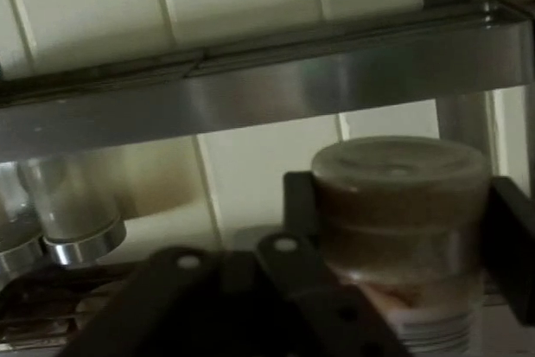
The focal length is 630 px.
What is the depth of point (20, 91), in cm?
34.7
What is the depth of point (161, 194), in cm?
37.6
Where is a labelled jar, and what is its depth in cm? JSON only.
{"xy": [64, 181], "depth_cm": 34.1}
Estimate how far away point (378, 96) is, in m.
0.268
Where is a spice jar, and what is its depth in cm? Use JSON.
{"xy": [402, 185], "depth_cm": 15.0}
